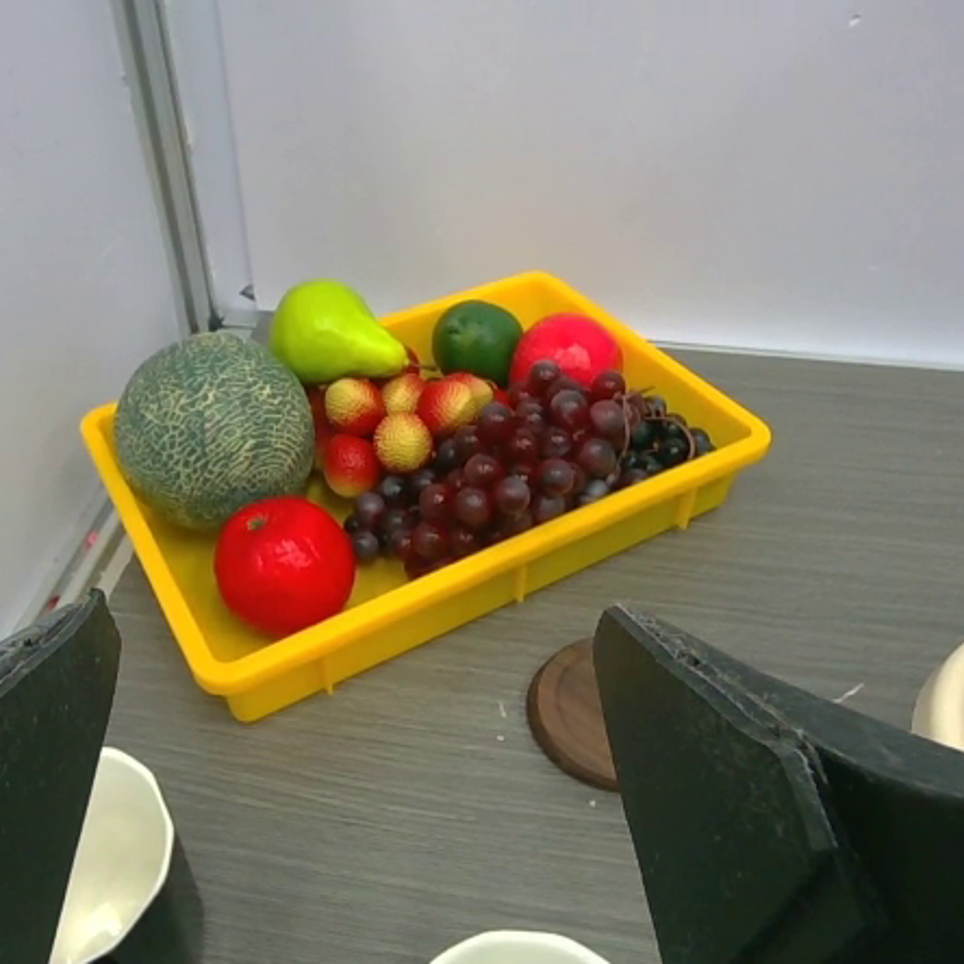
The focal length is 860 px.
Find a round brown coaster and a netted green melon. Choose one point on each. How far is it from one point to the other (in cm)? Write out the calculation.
Round brown coaster: pixel (563, 695), depth ≈ 44.2 cm
Netted green melon: pixel (211, 428), depth ≈ 46.8 cm
Difference across the image ≈ 23.5 cm
Depth difference = 46.8 − 44.2 = 2.6 cm
Straight-line distance = √(difference across the image² + depth difference²) = √(23.5² + 2.6²) = 23.6 cm
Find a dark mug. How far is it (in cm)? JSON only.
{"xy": [124, 956], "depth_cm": 28.2}
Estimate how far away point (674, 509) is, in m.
0.519
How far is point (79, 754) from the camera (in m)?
0.127
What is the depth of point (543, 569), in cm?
49.2
